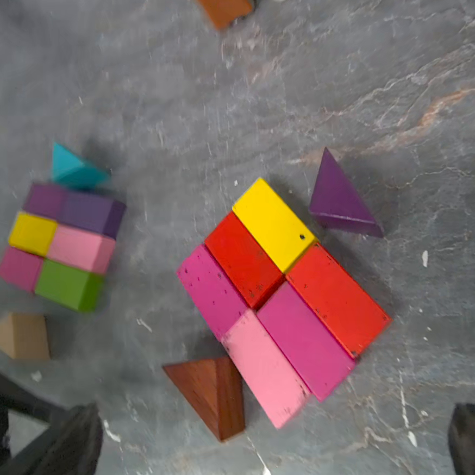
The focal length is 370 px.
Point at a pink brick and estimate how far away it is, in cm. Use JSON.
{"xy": [277, 386], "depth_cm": 21.3}
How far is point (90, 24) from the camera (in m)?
0.428
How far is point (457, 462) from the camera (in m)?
0.093
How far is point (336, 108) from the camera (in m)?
0.265
